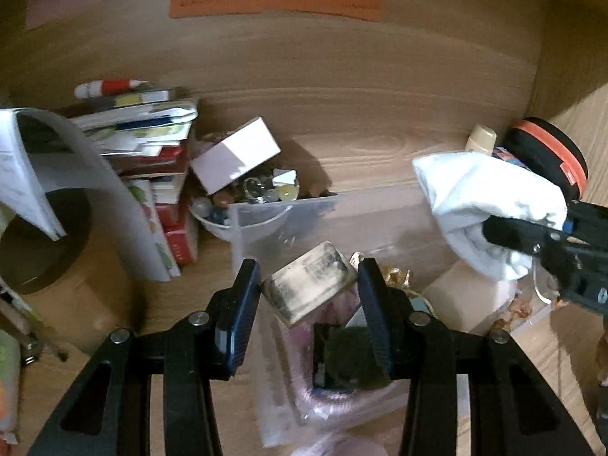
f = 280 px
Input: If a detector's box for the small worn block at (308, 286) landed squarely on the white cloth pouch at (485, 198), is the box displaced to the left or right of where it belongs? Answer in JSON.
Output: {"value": "right"}
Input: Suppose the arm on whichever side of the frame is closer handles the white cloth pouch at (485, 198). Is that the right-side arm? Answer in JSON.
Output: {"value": "yes"}
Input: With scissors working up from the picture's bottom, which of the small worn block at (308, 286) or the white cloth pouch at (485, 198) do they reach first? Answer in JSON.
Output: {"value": "the small worn block"}
